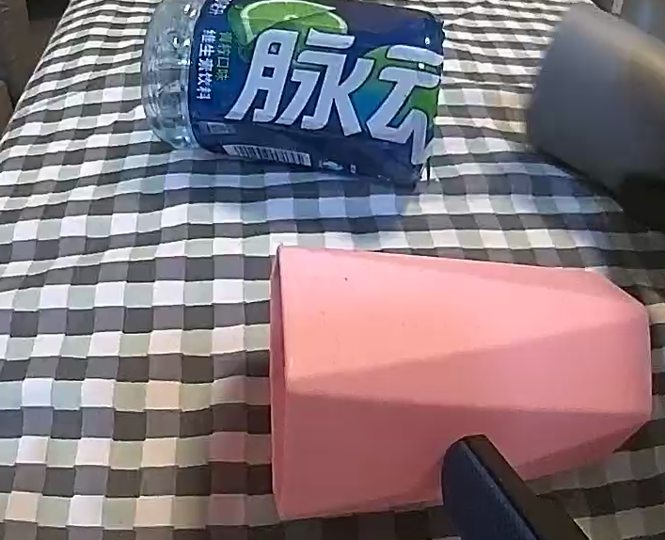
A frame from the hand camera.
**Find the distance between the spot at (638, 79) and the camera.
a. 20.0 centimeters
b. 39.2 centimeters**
a. 20.0 centimeters

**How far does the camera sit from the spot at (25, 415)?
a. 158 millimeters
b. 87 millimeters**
a. 158 millimeters

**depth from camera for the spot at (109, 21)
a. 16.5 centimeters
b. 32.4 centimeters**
b. 32.4 centimeters

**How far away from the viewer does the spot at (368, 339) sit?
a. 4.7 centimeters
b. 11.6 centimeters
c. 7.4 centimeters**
b. 11.6 centimeters

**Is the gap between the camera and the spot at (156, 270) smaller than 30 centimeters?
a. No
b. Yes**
b. Yes

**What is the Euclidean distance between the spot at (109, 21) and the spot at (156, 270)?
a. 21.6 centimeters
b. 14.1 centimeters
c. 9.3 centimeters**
a. 21.6 centimeters

